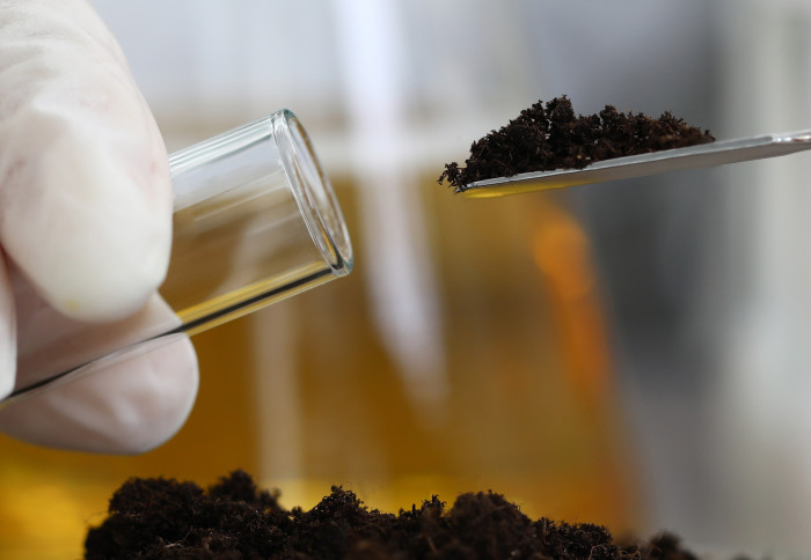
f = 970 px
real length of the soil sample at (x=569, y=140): 2.6 centimeters.
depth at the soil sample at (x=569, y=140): 9.6 centimeters.
